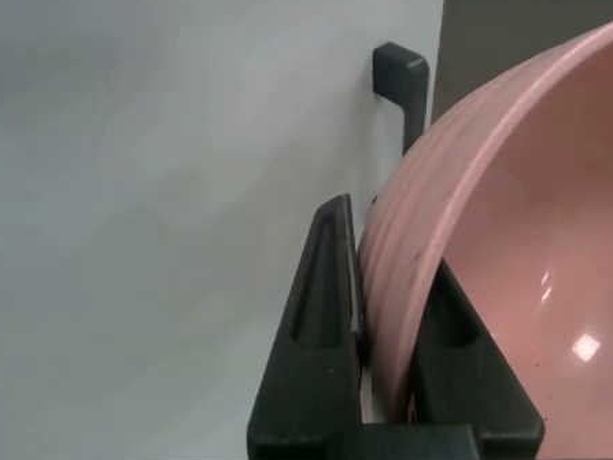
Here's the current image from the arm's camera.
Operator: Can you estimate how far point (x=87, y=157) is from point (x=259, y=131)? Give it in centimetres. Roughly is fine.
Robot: Around 6 cm.
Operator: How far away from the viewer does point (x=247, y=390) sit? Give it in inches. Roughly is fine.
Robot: Around 10 in.
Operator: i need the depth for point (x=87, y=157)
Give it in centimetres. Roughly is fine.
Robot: Around 12 cm.
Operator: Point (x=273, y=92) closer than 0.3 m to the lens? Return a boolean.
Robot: True
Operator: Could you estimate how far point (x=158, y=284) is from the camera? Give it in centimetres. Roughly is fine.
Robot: Around 16 cm.
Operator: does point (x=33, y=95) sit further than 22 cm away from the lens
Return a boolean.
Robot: False
